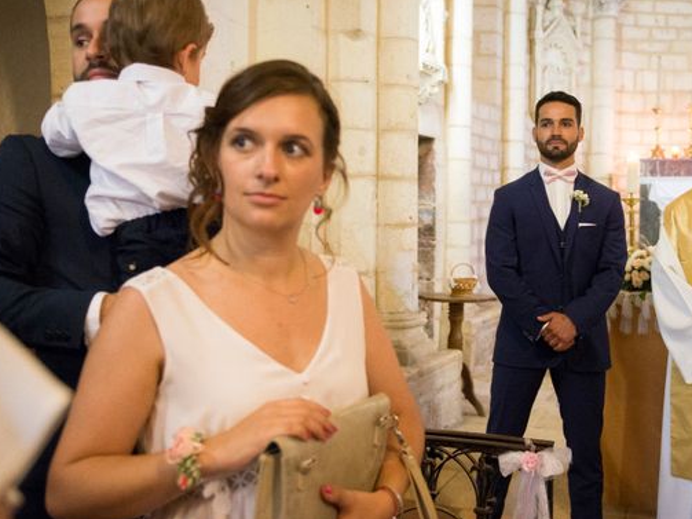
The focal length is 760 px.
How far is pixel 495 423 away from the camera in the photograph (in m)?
3.35

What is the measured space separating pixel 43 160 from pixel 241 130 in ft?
1.42

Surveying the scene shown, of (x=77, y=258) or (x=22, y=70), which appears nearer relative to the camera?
(x=77, y=258)

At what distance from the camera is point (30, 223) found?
1.42 m

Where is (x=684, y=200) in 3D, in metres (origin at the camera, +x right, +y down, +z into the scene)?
(1.52, -0.27, 3.34)

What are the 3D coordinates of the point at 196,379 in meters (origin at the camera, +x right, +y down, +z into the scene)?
(-0.24, 0.19, 1.22)

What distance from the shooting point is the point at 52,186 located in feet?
4.78

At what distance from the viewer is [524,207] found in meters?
3.41

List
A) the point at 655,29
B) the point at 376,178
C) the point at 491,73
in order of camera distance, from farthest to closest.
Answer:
the point at 655,29
the point at 491,73
the point at 376,178

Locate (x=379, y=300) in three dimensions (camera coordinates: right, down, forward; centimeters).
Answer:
(23, 28, 516)

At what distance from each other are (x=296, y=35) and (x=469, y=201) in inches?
176

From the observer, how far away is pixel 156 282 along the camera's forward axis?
1.25m

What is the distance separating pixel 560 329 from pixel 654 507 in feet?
5.20

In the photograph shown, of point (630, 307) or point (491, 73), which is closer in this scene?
point (630, 307)

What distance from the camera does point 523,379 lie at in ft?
10.9

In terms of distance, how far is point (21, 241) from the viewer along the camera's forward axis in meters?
1.40

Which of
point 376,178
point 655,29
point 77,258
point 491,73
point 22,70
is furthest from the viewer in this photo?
point 655,29

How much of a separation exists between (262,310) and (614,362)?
127 inches

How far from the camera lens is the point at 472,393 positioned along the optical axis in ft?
21.0

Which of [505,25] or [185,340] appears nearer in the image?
[185,340]

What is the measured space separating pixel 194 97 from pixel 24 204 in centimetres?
37

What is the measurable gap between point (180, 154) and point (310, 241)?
2874mm

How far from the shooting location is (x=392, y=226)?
200 inches
